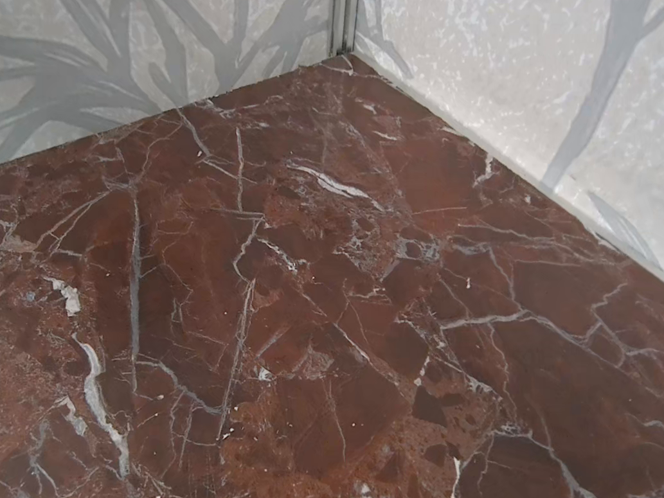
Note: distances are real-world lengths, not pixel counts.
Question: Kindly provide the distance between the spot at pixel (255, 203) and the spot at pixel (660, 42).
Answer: Measured in 3D, the distance from the spot at pixel (255, 203) to the spot at pixel (660, 42) is 38.4 cm.

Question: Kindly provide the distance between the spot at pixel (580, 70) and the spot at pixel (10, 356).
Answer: Measured in 3D, the distance from the spot at pixel (580, 70) to the spot at pixel (10, 356) is 57.8 cm.

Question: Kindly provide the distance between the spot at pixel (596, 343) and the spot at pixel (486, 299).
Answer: Measured in 3D, the distance from the spot at pixel (596, 343) to the spot at pixel (486, 299) is 9.3 cm.

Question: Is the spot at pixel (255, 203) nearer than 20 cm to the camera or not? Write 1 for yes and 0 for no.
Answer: 0

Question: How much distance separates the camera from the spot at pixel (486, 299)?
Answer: In this image, the depth of the spot at pixel (486, 299) is roughly 39.5 cm.

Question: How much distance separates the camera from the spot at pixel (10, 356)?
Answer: From the viewpoint of this photo, the spot at pixel (10, 356) is 32.6 cm away.

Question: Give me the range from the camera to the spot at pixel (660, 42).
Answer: The picture puts the spot at pixel (660, 42) at a depth of 41.0 cm.

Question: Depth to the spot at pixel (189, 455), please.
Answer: The z-distance from the camera to the spot at pixel (189, 455) is 28.6 cm.

